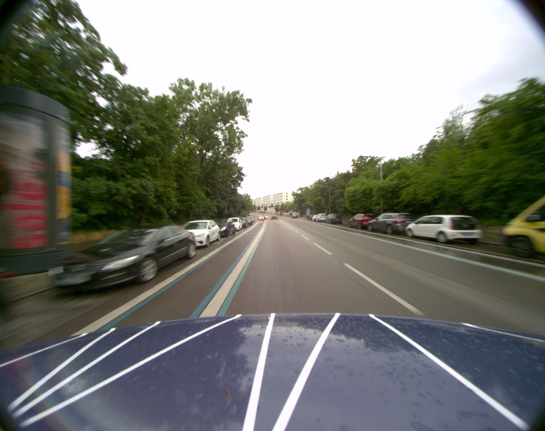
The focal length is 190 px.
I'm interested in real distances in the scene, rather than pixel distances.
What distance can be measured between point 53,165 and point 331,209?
4679cm

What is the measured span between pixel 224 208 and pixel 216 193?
130 inches

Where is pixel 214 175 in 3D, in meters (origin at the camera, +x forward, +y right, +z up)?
(35.82, -11.11, 7.79)

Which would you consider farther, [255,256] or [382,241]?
[382,241]

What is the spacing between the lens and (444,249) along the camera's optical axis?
8917 millimetres

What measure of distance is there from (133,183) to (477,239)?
19.9 metres

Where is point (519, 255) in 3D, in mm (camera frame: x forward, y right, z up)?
(6571, 8446, -1284)

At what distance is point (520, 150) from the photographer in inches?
378

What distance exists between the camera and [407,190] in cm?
1717

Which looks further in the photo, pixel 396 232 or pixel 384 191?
pixel 384 191

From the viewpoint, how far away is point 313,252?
8375mm

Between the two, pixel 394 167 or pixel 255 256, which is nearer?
pixel 255 256

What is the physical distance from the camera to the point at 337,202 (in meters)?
40.1

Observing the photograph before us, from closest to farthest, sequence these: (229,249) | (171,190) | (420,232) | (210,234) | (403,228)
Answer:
(229,249), (210,234), (420,232), (403,228), (171,190)

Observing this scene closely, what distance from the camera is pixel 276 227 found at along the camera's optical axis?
25504 mm

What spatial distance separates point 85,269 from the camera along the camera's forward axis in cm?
394

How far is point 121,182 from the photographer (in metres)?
15.1

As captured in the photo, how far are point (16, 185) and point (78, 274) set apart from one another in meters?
3.35

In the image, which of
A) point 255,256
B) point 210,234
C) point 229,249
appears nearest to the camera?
point 255,256

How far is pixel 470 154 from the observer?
13.5 m

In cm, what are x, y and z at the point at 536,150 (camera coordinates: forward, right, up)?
(951, 1308, 332)

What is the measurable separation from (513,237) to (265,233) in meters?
14.2

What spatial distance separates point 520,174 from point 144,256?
1606cm
